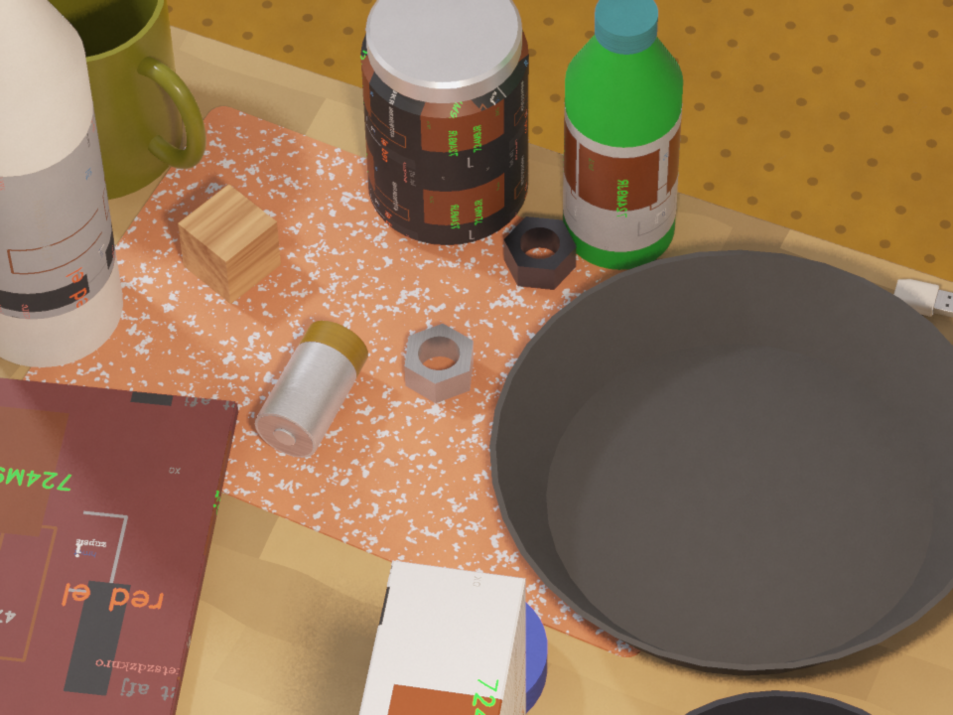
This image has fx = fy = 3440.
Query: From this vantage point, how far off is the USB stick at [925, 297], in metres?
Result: 1.72
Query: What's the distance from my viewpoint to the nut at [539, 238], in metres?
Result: 1.74
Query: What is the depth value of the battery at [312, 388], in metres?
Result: 1.66
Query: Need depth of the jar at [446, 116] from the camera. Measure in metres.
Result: 1.66
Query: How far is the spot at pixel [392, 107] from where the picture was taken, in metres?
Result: 1.67
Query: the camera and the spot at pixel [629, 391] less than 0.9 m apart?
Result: no
